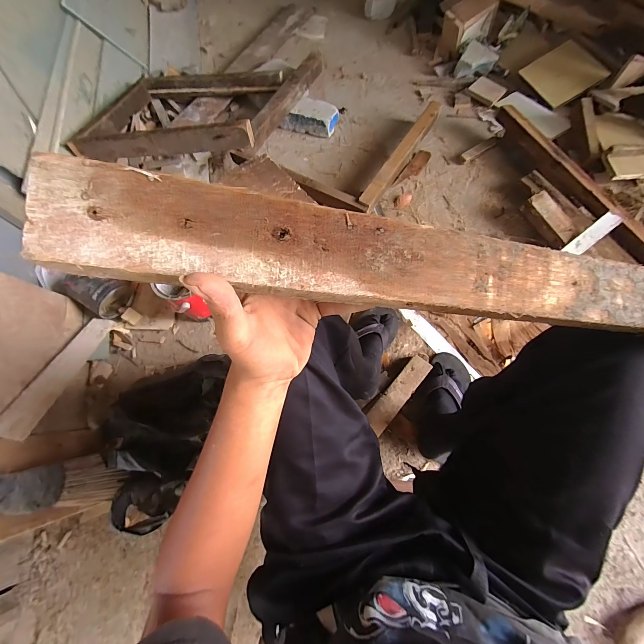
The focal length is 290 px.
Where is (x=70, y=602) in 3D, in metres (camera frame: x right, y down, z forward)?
(-0.572, 0.640, 0.669)

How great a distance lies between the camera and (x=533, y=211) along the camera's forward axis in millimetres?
859

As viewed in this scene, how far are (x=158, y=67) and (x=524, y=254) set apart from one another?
170.6 cm

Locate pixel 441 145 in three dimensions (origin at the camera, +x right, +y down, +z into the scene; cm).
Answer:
(42.5, -62.9, 104.9)

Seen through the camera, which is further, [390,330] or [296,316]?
[390,330]

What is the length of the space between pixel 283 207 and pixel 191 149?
860 mm

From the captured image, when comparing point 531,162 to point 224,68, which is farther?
point 224,68

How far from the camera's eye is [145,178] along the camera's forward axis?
166 millimetres

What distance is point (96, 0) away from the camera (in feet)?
3.969

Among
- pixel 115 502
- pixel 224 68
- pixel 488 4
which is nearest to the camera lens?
pixel 115 502

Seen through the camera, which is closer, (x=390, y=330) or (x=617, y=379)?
(x=617, y=379)

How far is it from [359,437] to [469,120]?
4.120ft

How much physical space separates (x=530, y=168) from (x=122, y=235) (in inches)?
46.06

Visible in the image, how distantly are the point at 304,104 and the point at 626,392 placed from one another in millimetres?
1201

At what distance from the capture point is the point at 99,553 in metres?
0.703

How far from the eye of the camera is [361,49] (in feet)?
4.208

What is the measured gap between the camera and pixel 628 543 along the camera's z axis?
66.4 cm

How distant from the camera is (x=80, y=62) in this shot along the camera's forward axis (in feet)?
3.465

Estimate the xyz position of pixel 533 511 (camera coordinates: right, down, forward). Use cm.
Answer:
(25.0, 22.4, 34.6)

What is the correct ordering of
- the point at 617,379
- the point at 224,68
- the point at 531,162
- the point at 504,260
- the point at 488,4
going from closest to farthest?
the point at 504,260 < the point at 617,379 < the point at 531,162 < the point at 488,4 < the point at 224,68

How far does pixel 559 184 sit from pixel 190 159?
4.032 ft

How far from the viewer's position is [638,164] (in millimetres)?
871

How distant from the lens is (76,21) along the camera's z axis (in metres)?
1.107
